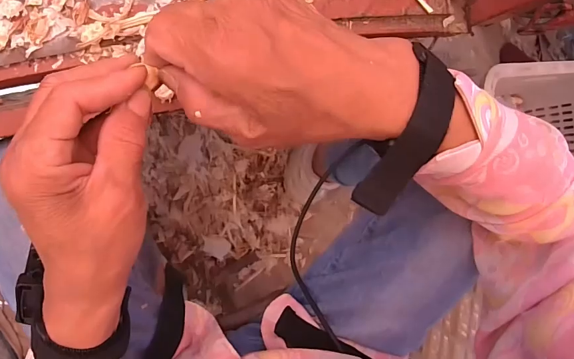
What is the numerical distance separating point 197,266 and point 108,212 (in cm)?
53.1

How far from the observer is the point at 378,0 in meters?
0.321

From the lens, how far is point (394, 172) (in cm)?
19.9

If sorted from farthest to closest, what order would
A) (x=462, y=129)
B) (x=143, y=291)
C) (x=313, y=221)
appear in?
1. (x=313, y=221)
2. (x=143, y=291)
3. (x=462, y=129)

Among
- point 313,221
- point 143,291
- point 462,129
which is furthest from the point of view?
point 313,221

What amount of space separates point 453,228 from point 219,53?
0.782ft

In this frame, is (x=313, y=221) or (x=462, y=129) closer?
(x=462, y=129)

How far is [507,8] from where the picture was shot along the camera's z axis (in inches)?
10.74

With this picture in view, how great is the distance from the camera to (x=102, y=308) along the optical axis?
6.96 inches

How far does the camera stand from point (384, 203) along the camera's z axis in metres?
0.207

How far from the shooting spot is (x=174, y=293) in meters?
0.411

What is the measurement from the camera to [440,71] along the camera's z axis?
19.1 cm

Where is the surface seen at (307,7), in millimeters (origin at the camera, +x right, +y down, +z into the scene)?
(13, -81, 186)

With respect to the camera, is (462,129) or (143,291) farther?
(143,291)

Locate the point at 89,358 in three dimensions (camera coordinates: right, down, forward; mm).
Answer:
(-99, 99, 188)

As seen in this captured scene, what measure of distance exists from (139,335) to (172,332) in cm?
3.7

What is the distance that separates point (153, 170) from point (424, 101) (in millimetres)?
534

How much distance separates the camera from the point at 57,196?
149 millimetres

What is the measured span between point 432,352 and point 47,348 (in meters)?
0.699

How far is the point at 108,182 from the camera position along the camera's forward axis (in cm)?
16.3

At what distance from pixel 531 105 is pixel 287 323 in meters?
0.776

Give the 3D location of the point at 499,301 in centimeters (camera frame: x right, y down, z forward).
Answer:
(15.7, 8.7, 25.8)
